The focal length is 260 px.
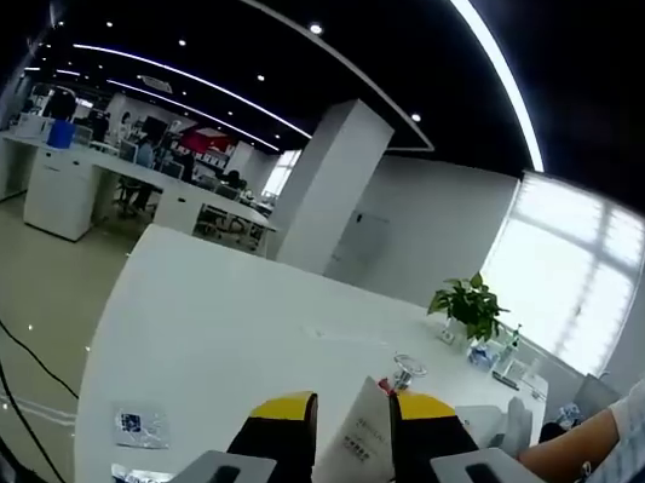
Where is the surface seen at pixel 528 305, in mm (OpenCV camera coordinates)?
(1916, 540, 1758)

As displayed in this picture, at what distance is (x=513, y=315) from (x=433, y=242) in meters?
1.240

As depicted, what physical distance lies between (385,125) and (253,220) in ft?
6.466

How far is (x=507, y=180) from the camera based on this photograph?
2.264 m

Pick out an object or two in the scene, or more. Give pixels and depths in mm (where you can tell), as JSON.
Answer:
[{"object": "small glass", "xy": [408, 367]}, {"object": "potted plant", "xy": [472, 306], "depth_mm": 1016}, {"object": "table", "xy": [230, 320], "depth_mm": 488}, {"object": "white tube", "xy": [361, 448], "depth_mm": 123}]

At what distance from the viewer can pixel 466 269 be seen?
234.0 centimetres

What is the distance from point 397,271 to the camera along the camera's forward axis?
2999 mm

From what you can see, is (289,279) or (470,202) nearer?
(289,279)

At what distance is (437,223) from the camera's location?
110.78 inches

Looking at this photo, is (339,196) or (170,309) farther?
(339,196)

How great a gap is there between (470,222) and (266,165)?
413.9cm

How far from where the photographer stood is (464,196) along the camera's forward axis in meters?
2.654

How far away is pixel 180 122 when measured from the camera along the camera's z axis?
5.125 meters

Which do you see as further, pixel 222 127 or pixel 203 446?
pixel 222 127

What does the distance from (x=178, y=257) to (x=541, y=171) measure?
9.661 ft

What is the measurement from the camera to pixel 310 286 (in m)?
1.007

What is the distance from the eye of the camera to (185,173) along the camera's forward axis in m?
3.584

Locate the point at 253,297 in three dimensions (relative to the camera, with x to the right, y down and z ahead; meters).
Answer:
(-0.187, 0.145, 0.657)
